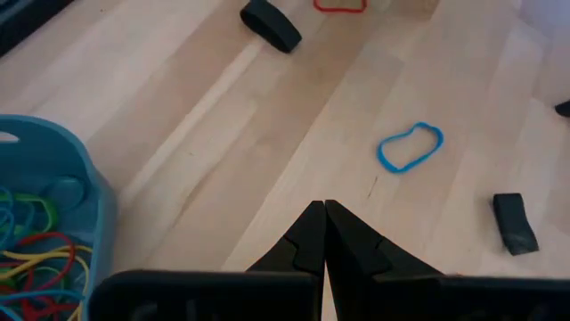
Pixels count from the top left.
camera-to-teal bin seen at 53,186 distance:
0.21 metres
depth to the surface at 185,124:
0.24 metres
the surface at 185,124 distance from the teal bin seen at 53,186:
0.10 metres
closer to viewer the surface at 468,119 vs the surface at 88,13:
The surface at 88,13
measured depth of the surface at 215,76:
0.26 metres
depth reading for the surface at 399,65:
0.30 metres
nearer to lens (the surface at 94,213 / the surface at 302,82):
The surface at 94,213
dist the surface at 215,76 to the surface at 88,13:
0.13 metres
